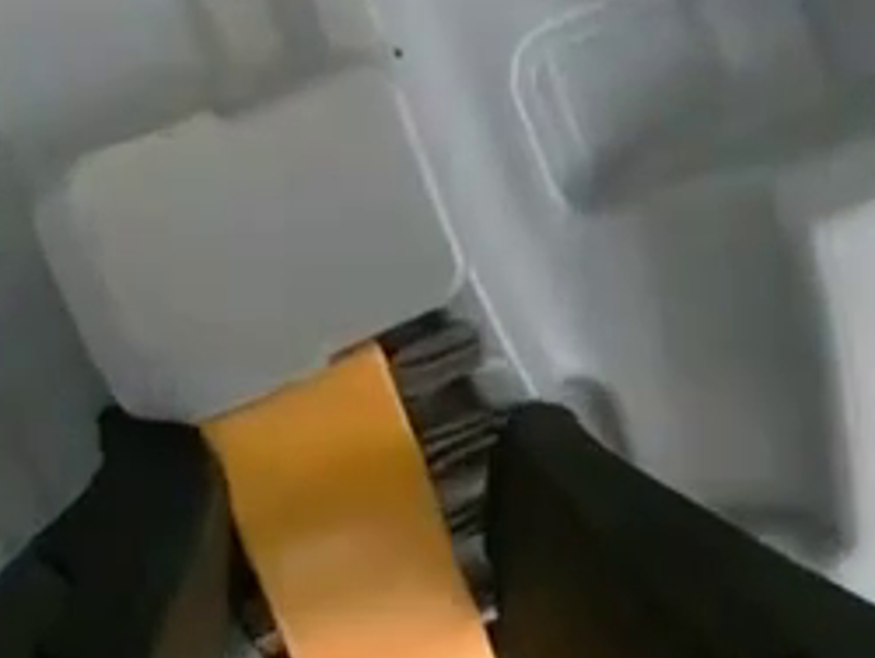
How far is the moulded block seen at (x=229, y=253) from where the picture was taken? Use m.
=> 0.093 metres.
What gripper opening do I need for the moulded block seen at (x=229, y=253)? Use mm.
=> 31 millimetres.
